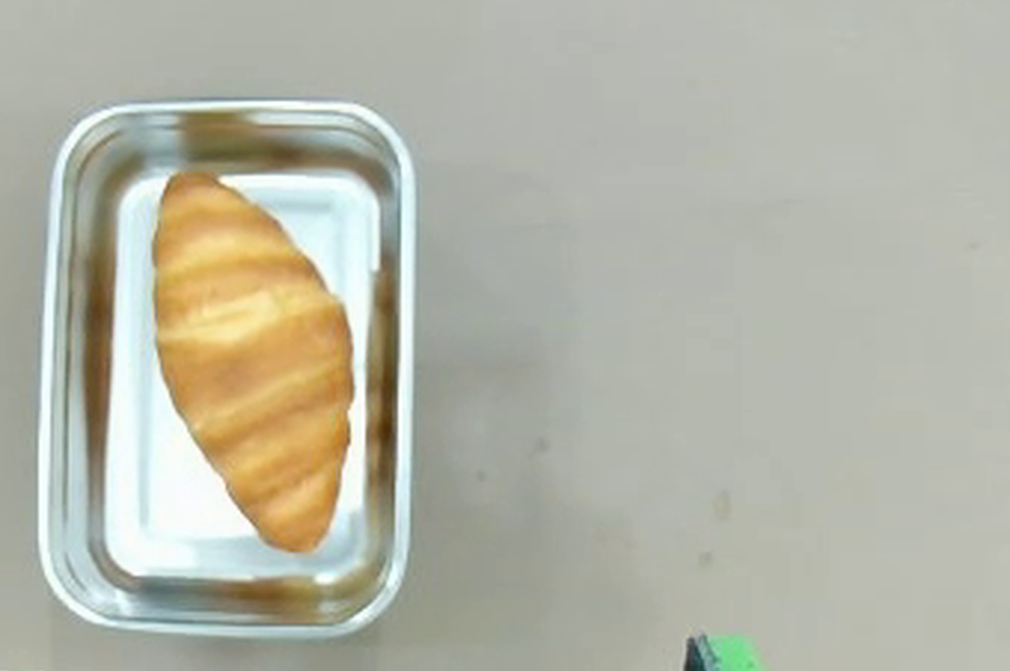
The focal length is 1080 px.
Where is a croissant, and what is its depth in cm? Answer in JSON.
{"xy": [251, 328], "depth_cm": 36.6}
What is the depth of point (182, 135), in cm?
37.9
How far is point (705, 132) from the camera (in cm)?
41.7
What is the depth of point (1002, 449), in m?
0.415
